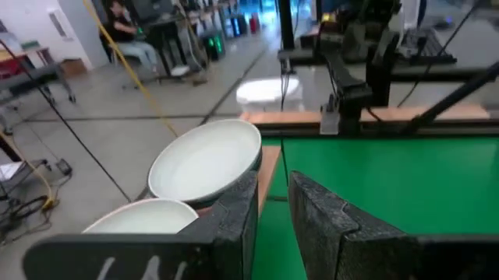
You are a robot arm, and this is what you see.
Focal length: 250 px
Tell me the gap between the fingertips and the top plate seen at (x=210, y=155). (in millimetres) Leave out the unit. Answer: 320
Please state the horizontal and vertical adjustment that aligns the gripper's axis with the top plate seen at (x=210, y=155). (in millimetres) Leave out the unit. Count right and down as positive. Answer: -79, 109
